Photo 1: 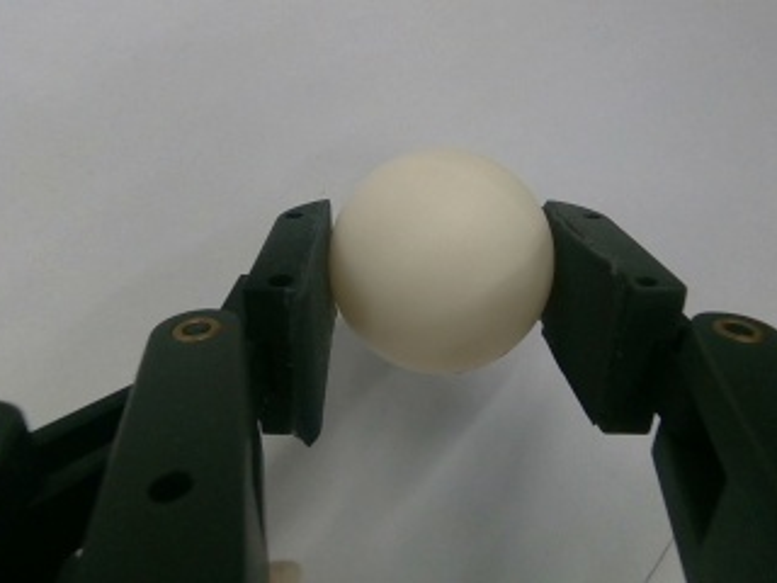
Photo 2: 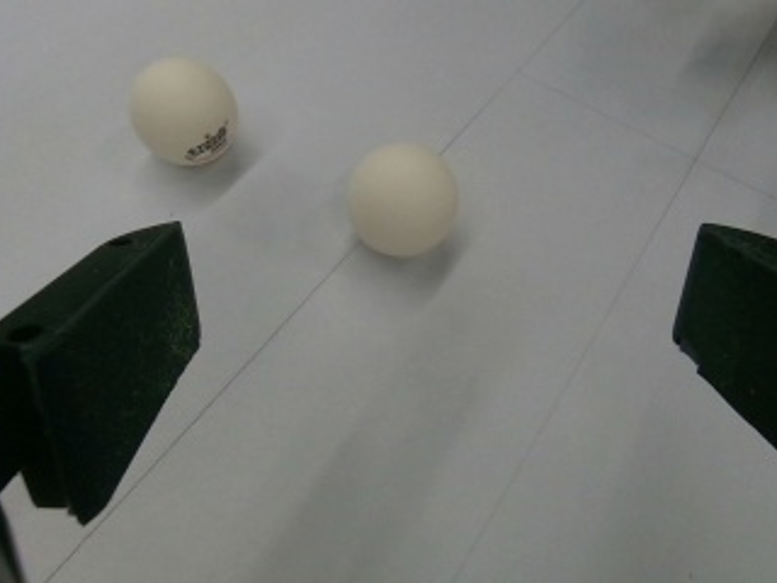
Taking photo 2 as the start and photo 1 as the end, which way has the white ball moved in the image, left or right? right
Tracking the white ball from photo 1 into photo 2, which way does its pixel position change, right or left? left
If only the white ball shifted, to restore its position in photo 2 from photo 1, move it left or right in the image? left
